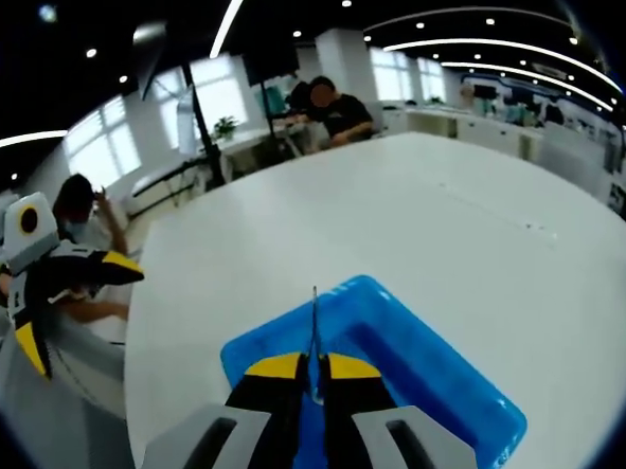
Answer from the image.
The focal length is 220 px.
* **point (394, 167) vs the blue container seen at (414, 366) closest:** The blue container seen at (414, 366).
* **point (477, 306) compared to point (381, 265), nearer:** Point (477, 306).
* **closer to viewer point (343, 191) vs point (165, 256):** Point (165, 256).
